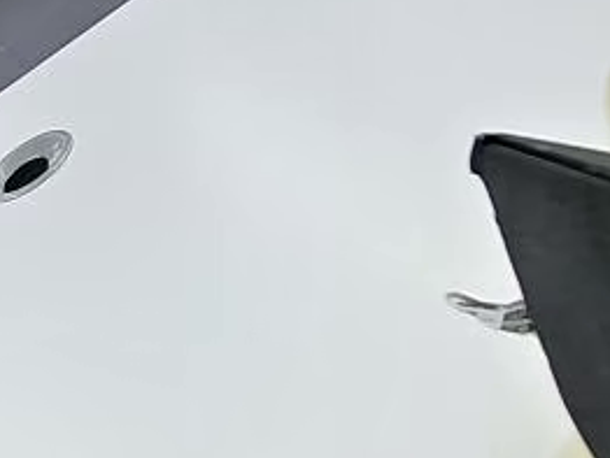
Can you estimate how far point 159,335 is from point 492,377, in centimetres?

12.9

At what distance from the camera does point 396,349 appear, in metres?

0.232

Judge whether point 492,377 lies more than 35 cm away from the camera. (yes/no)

no

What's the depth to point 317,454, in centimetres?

21.4

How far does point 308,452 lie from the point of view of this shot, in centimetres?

21.6

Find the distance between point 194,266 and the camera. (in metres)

0.307

